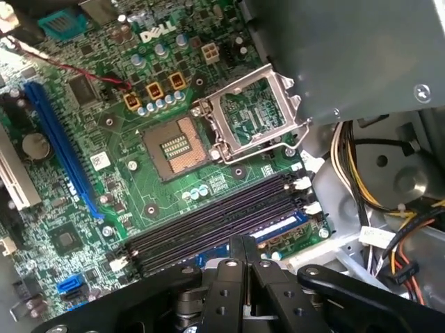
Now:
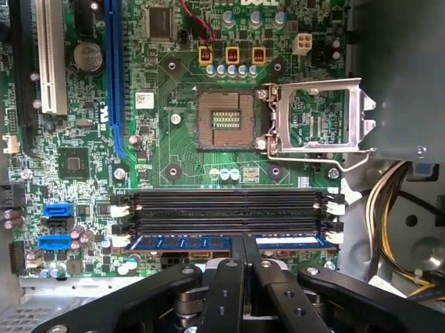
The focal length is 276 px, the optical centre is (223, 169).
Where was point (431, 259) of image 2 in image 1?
[416, 187]
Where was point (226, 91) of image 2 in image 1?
[164, 123]
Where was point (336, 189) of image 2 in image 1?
[299, 163]
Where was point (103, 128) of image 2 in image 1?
[77, 199]
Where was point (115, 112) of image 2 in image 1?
[79, 183]
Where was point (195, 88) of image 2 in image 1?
[137, 132]
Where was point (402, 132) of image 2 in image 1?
[320, 99]
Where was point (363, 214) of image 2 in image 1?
[335, 174]
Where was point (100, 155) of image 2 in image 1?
[84, 222]
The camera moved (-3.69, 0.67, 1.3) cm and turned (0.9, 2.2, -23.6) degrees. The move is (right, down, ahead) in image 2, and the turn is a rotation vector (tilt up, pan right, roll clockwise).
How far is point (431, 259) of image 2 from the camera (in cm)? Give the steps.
Same point in image 1: (416, 187)
Lens distortion: small
With the camera's turn undone = (416, 187) rotated by (-0.9, -2.2, 23.6) degrees = (378, 263)
Shift in x = 378 - 431 = -53 px
Pixels from centre = 378 - 223 = 155 px
Depth = (focal length × move right - pixels from centre × move ahead) / shift = (276 × (-3.69) - 155 × 1.3) / (-53) = (-1018.44 - 201.5) / (-53) = -1219.94 / (-53) = 23.0 cm
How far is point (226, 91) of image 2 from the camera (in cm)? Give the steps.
Same point in image 1: (164, 123)
Lens distortion: small
With the camera's turn undone = (164, 123) rotated by (-0.9, -2.2, 23.6) degrees = (176, 105)
Shift in x = 176 - 226 = -50 px
Pixels from centre = 176 - 223 = -47 px
Depth = (focal length × move right - pixels from centre × move ahead) / shift = (276 × (-3.69) - (-47) × 1.3) / (-50) = (-1018.44 - (-61.1)) / (-50) = -957.34 / (-50) = 19.1 cm
